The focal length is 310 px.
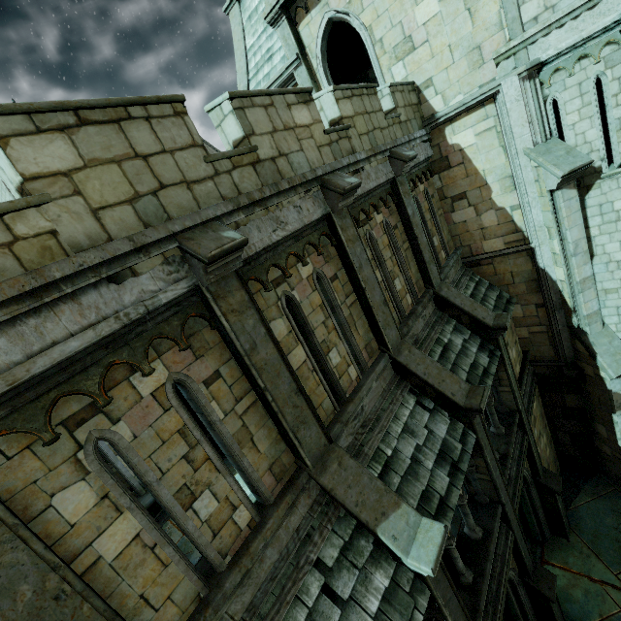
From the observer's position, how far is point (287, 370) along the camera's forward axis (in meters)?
4.88

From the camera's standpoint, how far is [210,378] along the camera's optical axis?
4.25 m

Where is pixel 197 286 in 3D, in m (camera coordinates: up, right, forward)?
(0.31, -1.48, 4.06)

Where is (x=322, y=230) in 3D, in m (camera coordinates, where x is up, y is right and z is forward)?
(1.60, 0.24, 6.20)

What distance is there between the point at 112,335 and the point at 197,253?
1274 mm

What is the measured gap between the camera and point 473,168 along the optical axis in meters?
10.1

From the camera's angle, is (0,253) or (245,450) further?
(245,450)

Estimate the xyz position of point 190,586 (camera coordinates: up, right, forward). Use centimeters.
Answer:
(-335, -145, 377)

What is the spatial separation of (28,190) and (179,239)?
4.58 feet

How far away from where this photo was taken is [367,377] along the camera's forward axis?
652 centimetres

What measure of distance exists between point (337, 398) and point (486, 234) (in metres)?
8.55

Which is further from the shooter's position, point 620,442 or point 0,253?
point 620,442

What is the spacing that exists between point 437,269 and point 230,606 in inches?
349

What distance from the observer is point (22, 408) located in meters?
2.88

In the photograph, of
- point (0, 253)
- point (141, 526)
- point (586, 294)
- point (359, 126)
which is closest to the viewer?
point (0, 253)

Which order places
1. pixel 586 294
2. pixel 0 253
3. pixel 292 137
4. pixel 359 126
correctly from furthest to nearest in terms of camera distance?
1. pixel 586 294
2. pixel 359 126
3. pixel 292 137
4. pixel 0 253

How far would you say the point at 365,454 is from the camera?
5.98m

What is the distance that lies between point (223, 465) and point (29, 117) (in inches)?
175

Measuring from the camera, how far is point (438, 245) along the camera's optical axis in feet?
34.0

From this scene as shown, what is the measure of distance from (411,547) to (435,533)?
41 cm

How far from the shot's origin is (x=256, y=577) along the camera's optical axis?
4.34 meters

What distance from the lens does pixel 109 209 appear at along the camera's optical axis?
340cm

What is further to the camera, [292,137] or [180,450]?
[292,137]
